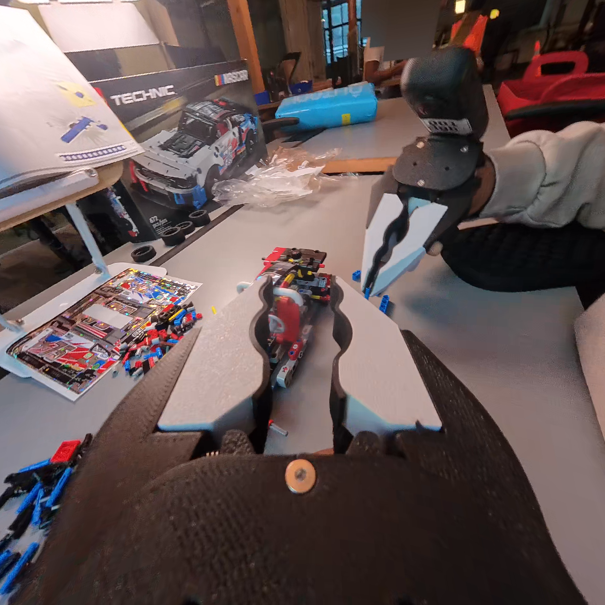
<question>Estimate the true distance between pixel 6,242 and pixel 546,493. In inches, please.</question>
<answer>162.5 in.</answer>
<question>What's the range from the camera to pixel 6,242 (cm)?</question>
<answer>263.2 cm.</answer>
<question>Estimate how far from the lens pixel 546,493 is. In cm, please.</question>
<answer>15.7 cm.</answer>
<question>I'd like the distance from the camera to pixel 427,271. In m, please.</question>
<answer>0.332 m.</answer>
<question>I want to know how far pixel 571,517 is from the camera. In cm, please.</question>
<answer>14.8 cm.</answer>
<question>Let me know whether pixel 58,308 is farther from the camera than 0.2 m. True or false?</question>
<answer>True.</answer>
